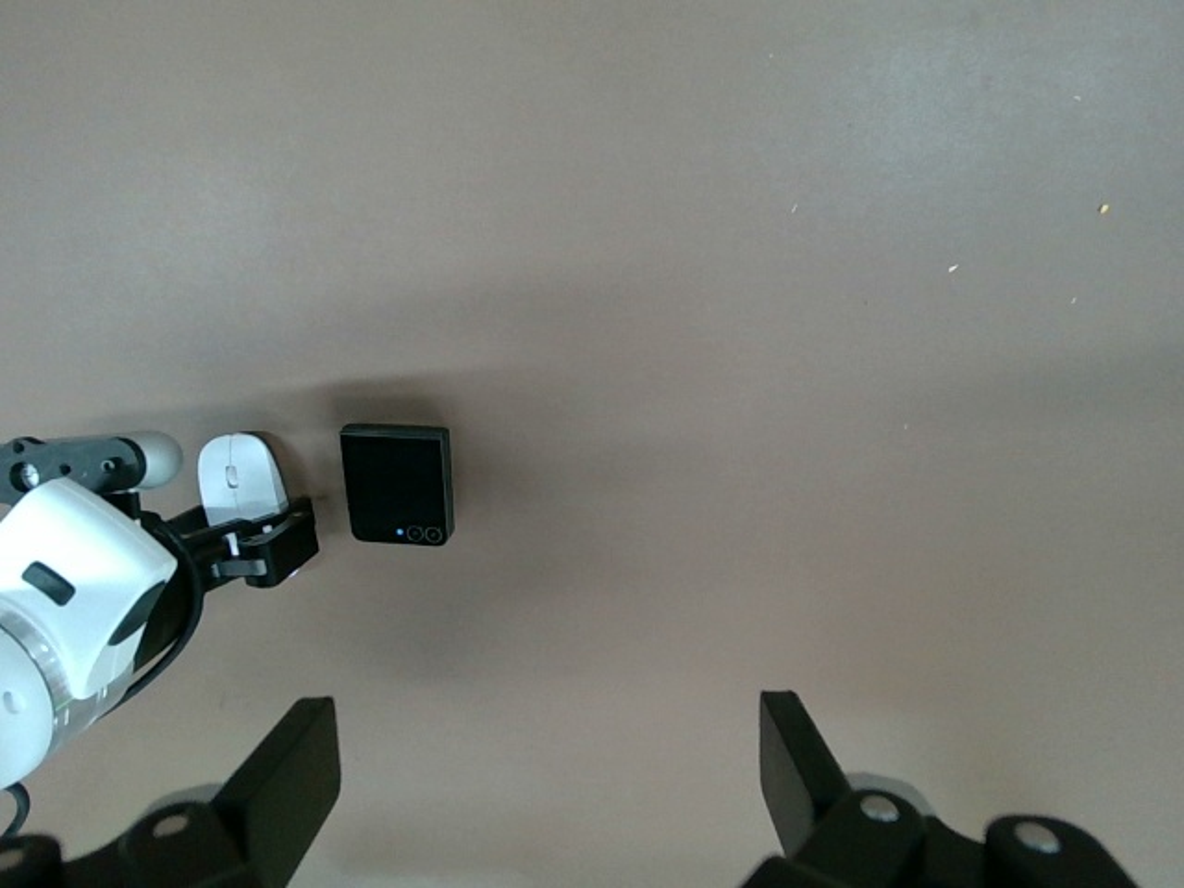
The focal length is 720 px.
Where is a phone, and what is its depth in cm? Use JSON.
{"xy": [393, 481], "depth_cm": 48.8}
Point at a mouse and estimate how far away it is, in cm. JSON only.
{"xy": [237, 472], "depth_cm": 49.4}
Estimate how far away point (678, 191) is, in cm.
42.2
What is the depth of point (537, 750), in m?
0.569
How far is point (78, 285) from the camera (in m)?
0.488
